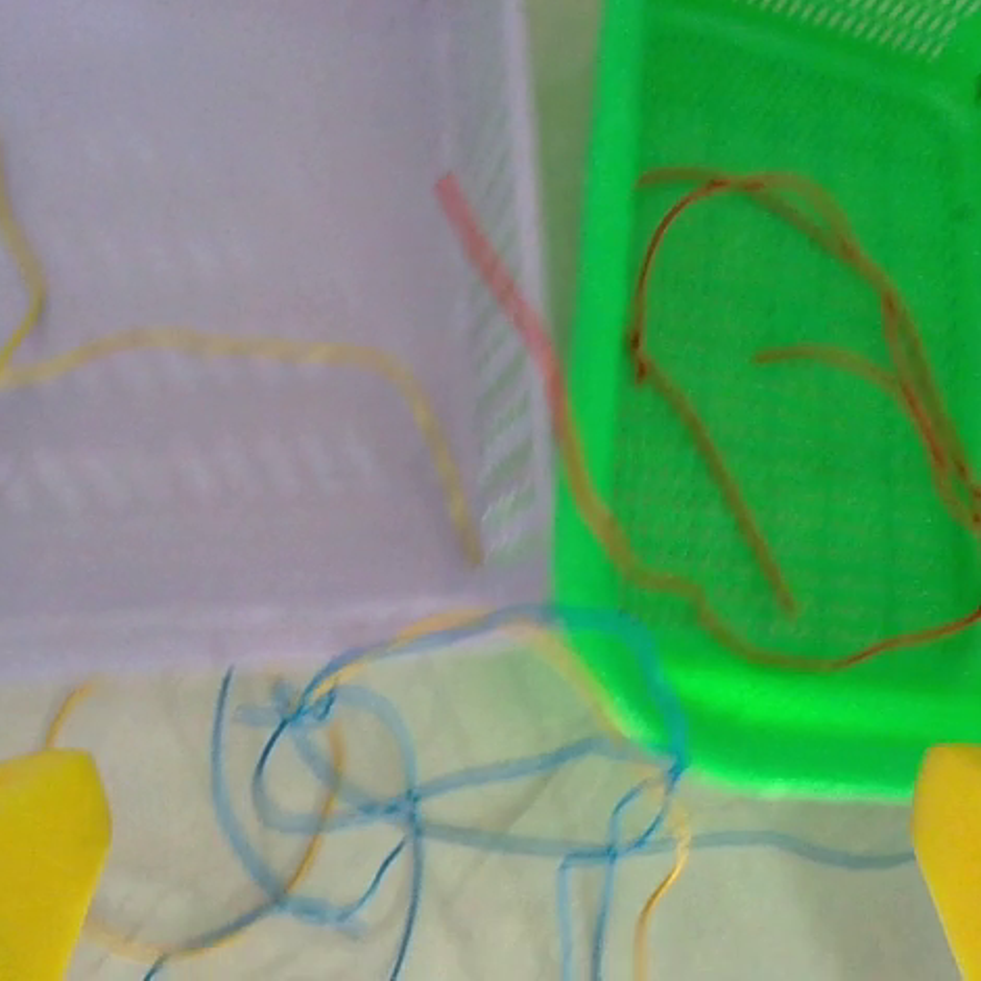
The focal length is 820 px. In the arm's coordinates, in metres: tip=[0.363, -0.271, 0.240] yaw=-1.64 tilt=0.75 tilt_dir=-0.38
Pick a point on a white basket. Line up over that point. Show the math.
White basket: at (228, 151)
Spot straight below the gripper: (340, 728)
Gap right in the image ≈ -0.054 m
Gap up in the image ≈ 0.222 m
Image right, in the arm's axes = (cos(yaw), sin(yaw)) = (cos(-1.64), sin(-1.64)) = (-0.069, -0.998)
Image up, in the arm's axes = (-sin(yaw), cos(yaw)) = (0.998, -0.069)
Move = gap right · image right + gap up · image up = -0.054 · (-0.069, -0.998) + 0.222 · (0.998, -0.069) = (0.225, 0.039) m
Target = tip + move = (0.363, -0.271) + (0.225, 0.039) = (0.588, -0.232) m
Length of the move = √(0.225² + 0.039²) = 0.228 m
Lined up to begin with (within 0.02 m)? 0.228 ≥ 0.02, so no
